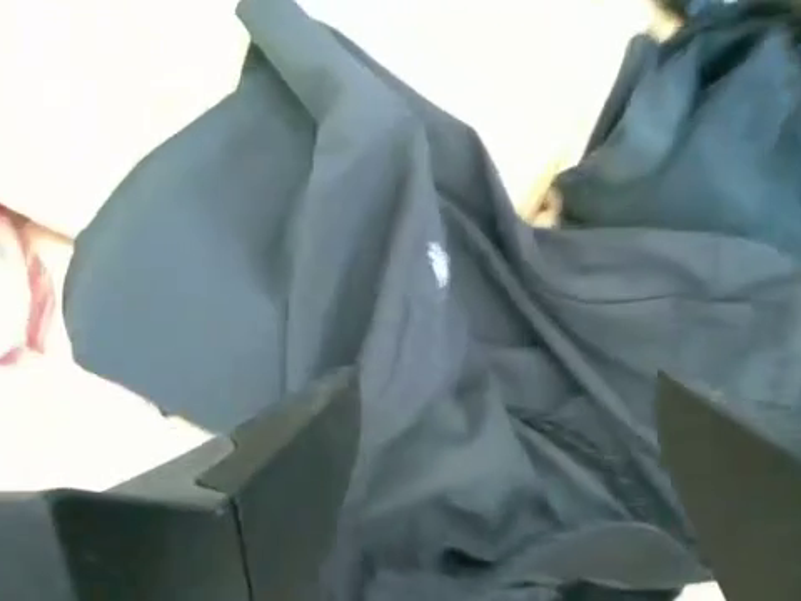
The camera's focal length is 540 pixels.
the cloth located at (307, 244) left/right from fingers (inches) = 3.1 left
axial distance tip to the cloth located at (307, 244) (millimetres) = 157
